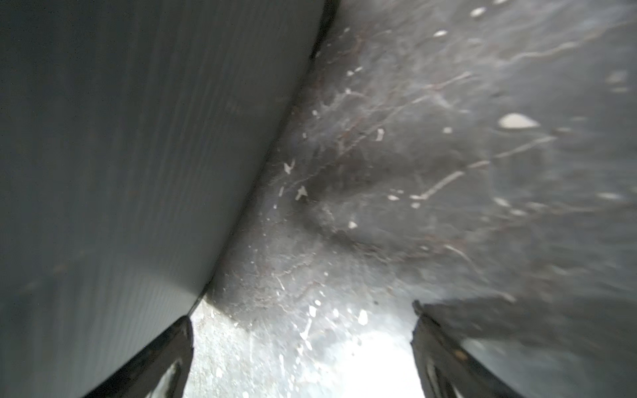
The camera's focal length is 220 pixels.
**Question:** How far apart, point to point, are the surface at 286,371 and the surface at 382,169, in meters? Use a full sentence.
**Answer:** The vector from the surface at 286,371 to the surface at 382,169 has a length of 0.143 metres.

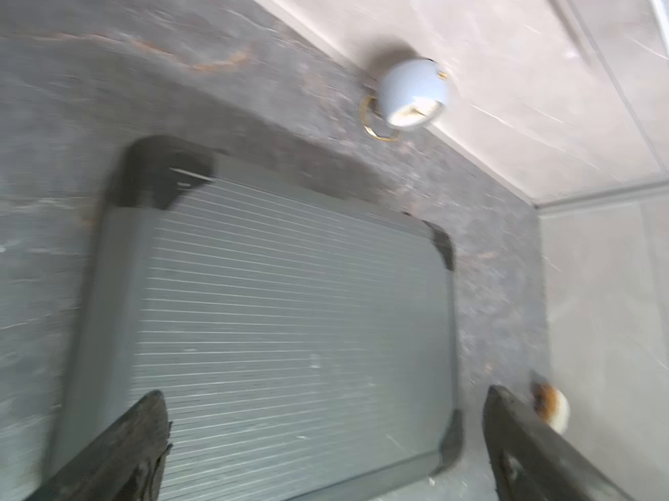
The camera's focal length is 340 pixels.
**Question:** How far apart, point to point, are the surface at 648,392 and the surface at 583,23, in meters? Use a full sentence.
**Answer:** The vector from the surface at 648,392 to the surface at 583,23 has a length of 0.644 metres.

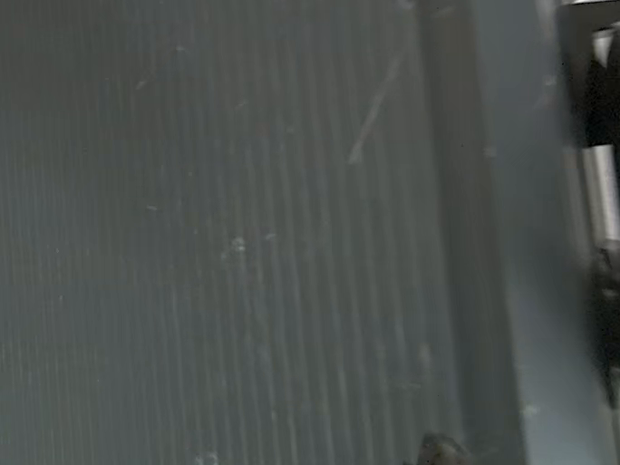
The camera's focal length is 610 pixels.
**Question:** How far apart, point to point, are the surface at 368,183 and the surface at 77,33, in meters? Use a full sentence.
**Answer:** The vector from the surface at 368,183 to the surface at 77,33 has a length of 0.109 metres.

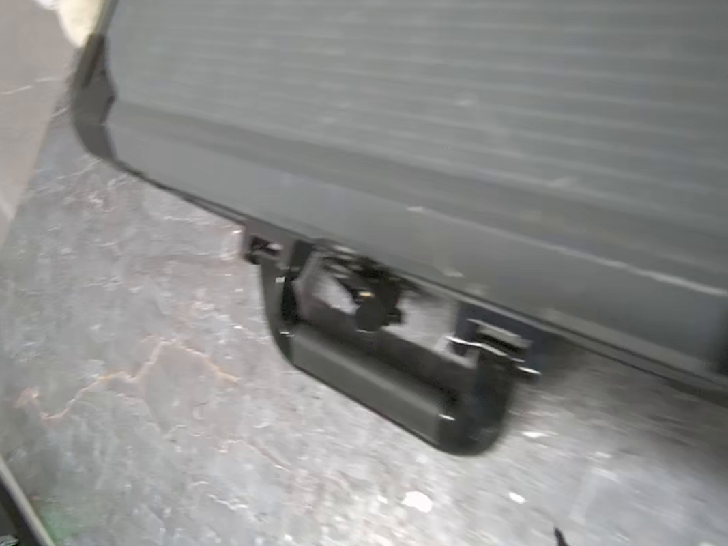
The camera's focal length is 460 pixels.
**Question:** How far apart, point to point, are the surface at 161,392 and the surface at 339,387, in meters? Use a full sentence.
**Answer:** The vector from the surface at 161,392 to the surface at 339,387 has a length of 0.155 metres.

